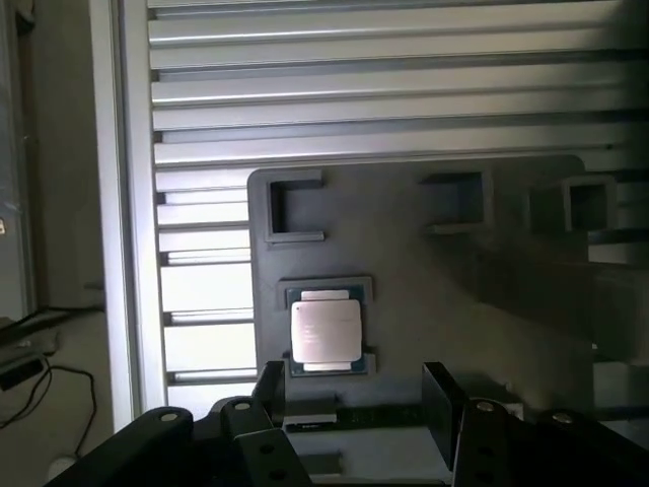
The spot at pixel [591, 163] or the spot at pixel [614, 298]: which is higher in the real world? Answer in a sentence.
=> It's the spot at pixel [614, 298].
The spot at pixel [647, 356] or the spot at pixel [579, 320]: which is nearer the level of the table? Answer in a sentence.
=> The spot at pixel [579, 320] is lower.
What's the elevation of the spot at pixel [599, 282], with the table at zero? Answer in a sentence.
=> It's 12.5 centimetres up.
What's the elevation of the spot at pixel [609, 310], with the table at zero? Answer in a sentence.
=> Its height is 13.0 centimetres.
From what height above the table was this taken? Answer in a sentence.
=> It's 25.5 centimetres up.
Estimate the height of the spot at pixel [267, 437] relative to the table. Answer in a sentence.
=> It's 16.9 centimetres up.
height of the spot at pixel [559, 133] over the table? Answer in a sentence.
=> It's 0.0 centimetres up.
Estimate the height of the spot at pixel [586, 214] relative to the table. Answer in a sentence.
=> It's 2.9 centimetres up.
